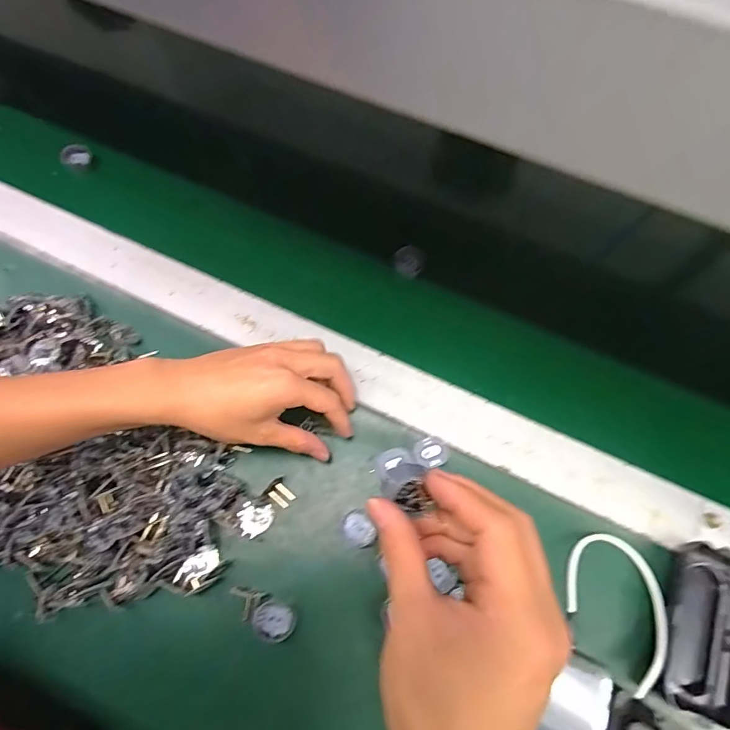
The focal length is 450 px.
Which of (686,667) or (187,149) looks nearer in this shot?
(686,667)

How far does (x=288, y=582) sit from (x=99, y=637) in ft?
0.469

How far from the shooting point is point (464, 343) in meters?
0.486

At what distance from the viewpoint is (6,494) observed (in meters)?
0.342

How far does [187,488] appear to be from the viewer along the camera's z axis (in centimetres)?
34.3

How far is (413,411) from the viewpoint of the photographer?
0.385m

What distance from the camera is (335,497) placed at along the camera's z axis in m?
0.362

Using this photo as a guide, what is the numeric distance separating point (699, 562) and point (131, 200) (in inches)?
24.60

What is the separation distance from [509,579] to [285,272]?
398 mm

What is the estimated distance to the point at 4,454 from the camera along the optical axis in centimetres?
28.8

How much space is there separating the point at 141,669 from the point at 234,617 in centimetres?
7.3

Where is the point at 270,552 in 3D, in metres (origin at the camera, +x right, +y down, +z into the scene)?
(-0.075, 0.148, 0.351)

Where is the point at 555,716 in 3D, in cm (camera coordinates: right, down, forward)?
(11.8, 21.8, 27.6)

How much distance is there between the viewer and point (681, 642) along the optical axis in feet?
1.066

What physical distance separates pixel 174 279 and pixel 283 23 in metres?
0.310

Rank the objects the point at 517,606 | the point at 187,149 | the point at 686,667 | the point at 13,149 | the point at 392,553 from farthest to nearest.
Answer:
the point at 187,149, the point at 13,149, the point at 686,667, the point at 392,553, the point at 517,606

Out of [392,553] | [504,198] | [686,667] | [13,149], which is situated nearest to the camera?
[392,553]

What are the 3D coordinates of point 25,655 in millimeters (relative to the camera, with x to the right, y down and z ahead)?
(-247, 211, 325)

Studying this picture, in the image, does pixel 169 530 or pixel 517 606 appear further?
pixel 169 530

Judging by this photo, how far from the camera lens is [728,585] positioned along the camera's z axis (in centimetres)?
32.4

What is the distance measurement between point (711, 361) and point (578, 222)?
1.186 feet

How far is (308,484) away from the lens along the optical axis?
0.369 metres

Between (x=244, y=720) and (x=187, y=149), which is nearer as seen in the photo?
(x=244, y=720)
